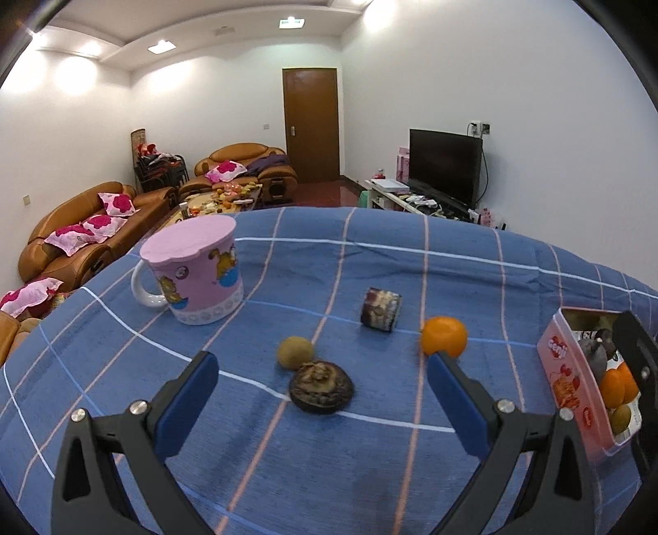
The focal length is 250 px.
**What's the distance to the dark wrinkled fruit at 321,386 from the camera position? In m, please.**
Approximately 0.148 m.

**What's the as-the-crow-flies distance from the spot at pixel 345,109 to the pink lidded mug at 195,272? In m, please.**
About 4.396 m apart.

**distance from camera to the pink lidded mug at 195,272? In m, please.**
Looks like 0.199 m.

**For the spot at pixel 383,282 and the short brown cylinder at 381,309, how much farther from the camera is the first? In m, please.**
Roughly 0.051 m farther from the camera.

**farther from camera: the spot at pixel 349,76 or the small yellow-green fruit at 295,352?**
The spot at pixel 349,76 is more distant.

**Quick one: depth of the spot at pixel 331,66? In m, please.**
Looks like 3.071 m.

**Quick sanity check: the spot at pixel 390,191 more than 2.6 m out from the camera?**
no

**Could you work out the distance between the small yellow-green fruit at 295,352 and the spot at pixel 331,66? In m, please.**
approx 4.654 m

